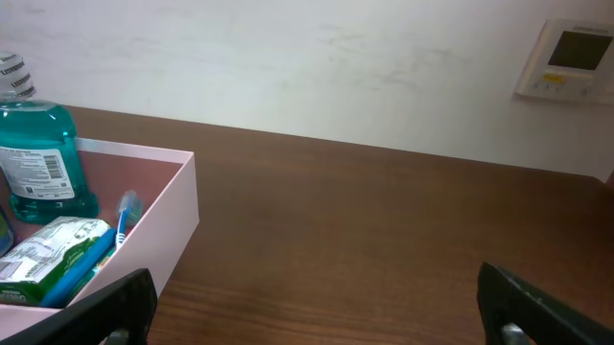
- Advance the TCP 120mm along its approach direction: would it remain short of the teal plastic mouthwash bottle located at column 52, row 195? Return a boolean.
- True
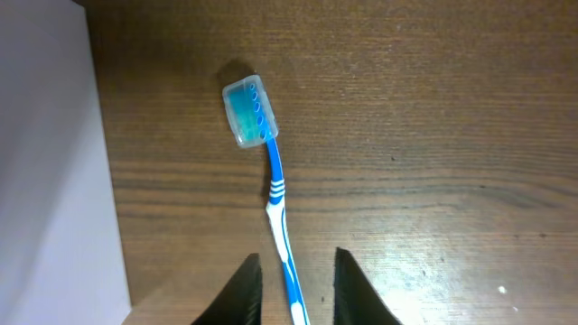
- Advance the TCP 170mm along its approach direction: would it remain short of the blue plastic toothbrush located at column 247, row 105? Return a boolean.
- False
